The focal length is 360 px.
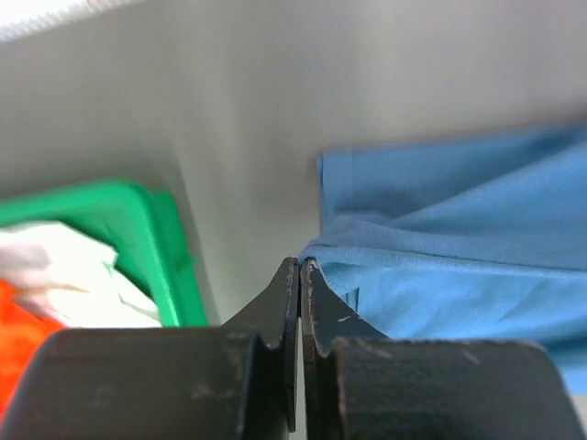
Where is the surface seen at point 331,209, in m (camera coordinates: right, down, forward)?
(0.022, -0.007, 0.238)

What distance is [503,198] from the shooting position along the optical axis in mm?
216

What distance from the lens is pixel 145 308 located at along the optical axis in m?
0.27

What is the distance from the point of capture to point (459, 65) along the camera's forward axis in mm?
211

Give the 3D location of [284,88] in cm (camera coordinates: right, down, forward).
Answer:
(-0.9, -8.4, 22.7)

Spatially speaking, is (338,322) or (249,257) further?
(249,257)

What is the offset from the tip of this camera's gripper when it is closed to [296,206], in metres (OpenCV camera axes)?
(-0.002, -0.029, 0.096)

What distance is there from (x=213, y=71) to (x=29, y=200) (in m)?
0.13

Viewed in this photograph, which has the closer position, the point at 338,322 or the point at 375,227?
the point at 338,322

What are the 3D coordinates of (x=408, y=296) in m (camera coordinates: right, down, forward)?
(0.074, 0.051, 0.240)

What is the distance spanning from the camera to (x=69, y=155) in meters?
0.26

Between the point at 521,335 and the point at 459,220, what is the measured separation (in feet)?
0.30

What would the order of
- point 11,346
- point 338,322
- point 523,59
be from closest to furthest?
point 338,322 → point 523,59 → point 11,346

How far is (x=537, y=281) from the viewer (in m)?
0.23

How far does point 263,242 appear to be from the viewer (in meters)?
0.25

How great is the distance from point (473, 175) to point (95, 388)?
0.23 meters

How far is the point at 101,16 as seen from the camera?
22.9 cm

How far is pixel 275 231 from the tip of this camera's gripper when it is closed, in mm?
104

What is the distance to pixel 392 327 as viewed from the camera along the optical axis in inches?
9.69

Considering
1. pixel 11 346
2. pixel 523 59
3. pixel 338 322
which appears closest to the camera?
pixel 338 322

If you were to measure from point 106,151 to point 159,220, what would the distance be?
3.55 inches

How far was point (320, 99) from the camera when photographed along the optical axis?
22.6 cm

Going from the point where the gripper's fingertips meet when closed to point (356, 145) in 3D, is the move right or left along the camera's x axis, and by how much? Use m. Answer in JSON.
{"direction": "right", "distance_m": 0.036}

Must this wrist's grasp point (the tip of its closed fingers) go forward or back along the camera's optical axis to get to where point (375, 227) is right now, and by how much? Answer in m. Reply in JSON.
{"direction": "forward", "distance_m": 0.065}

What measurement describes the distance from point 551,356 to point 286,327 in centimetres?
23.6

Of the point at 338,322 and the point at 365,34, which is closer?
the point at 338,322

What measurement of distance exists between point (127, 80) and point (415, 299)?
0.796ft
